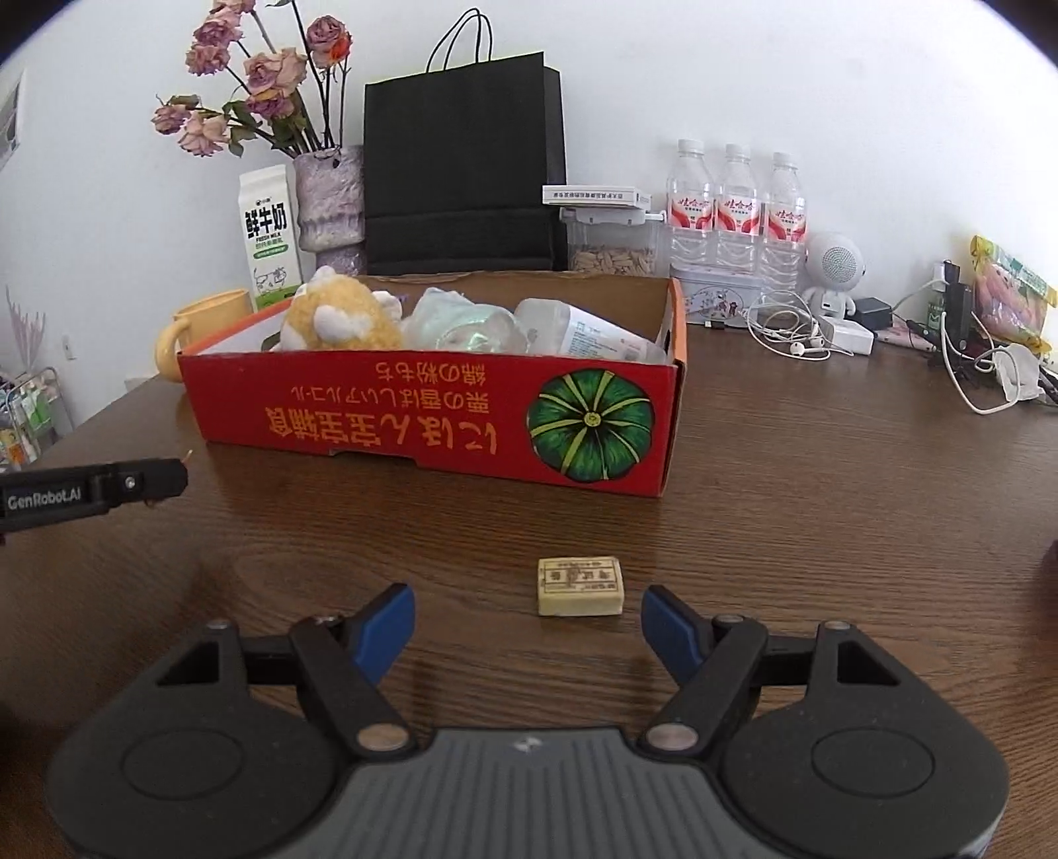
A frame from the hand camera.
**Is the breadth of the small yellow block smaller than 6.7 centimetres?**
Yep.

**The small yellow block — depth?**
17.5 centimetres.

